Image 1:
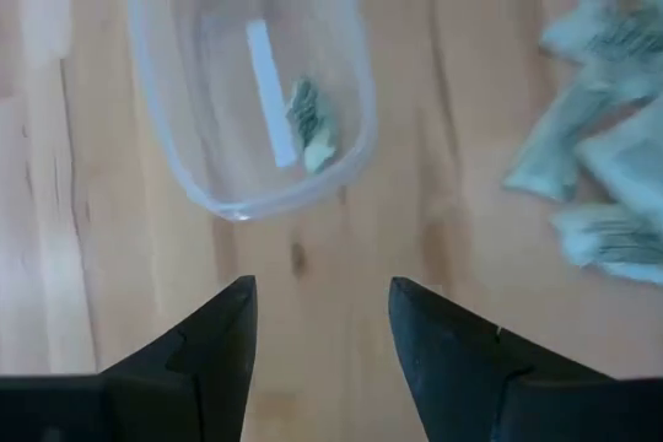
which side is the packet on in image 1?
right
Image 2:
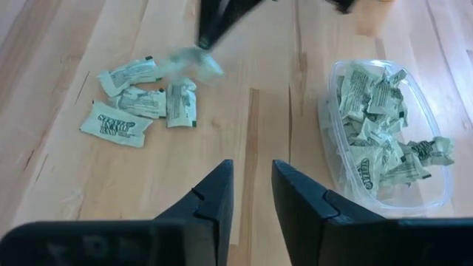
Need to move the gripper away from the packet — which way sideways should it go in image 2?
right
